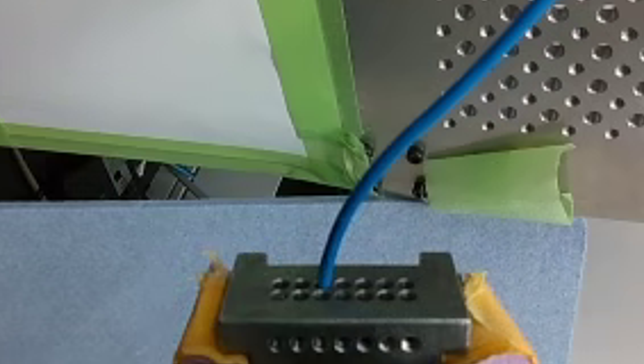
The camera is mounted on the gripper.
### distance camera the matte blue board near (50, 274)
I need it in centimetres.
Around 51.2 cm.

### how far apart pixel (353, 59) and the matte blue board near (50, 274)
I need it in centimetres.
Around 29.7 cm.

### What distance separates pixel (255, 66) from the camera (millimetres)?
Around 382 mm.

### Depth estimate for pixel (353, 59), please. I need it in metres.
Around 0.358 m.

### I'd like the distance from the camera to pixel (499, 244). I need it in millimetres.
Around 445 mm.

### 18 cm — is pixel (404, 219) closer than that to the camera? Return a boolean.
False

